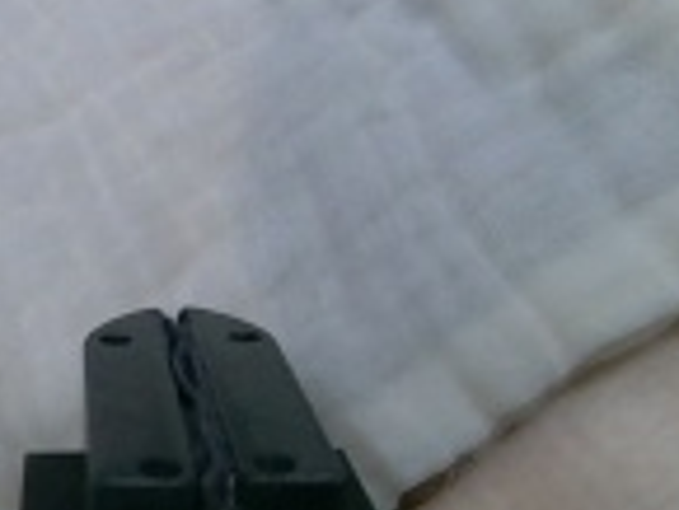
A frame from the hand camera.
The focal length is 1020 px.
Is pixel (110, 58) nearer to the point the photo was taken from than pixel (147, 311)?
A) No
B) Yes
A)
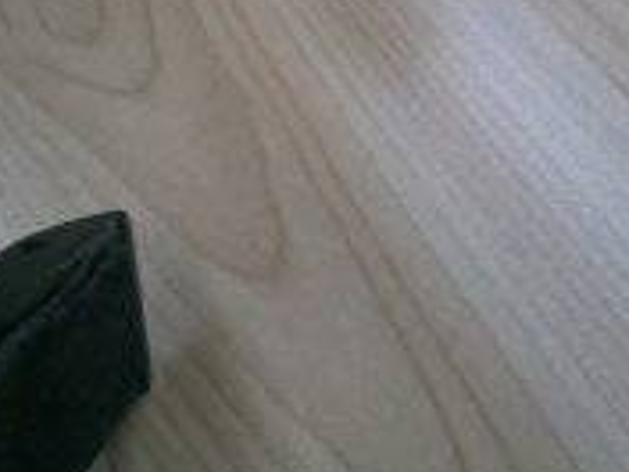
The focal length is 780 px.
Is pixel (387, 44) nearer to the point the photo was taken from than pixel (101, 309)?
A) Yes
B) No
B)
